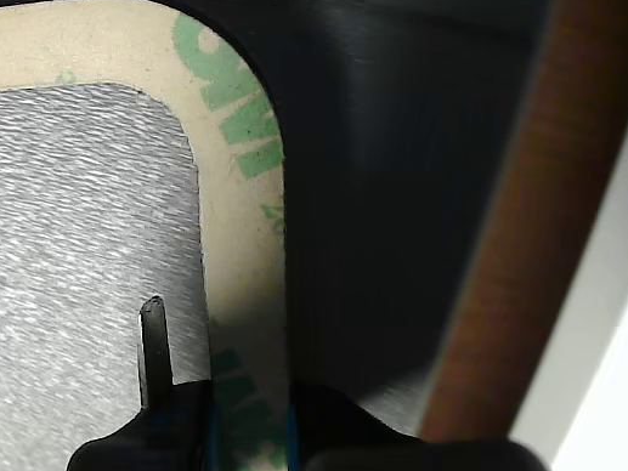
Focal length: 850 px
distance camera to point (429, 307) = 12.8 cm
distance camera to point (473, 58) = 11.0 cm
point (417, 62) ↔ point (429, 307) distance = 3.9 cm
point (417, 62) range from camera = 11.0 cm
